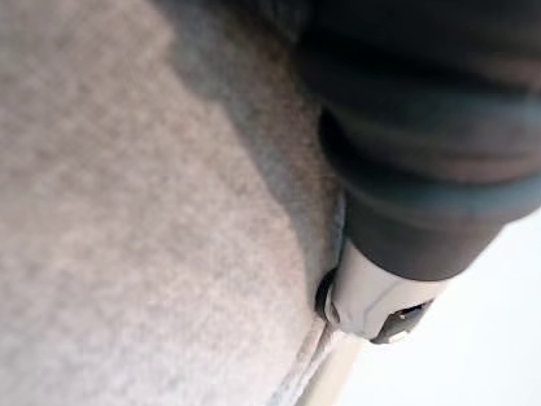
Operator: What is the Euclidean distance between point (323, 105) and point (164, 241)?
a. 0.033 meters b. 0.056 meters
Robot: a
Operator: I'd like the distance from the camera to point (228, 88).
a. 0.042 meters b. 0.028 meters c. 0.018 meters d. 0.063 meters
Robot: d
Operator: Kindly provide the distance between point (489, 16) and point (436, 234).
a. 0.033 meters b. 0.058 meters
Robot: a
